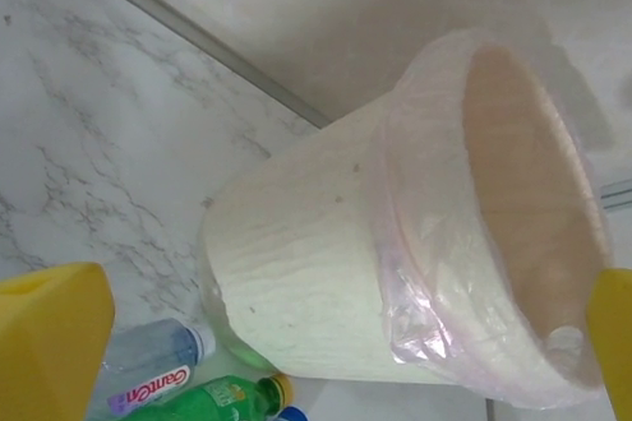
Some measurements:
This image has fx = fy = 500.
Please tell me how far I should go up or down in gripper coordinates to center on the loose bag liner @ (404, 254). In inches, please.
5.2 inches down
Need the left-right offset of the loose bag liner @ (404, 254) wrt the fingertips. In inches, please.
1.2 inches to the right
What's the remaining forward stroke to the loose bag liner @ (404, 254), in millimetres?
154 millimetres
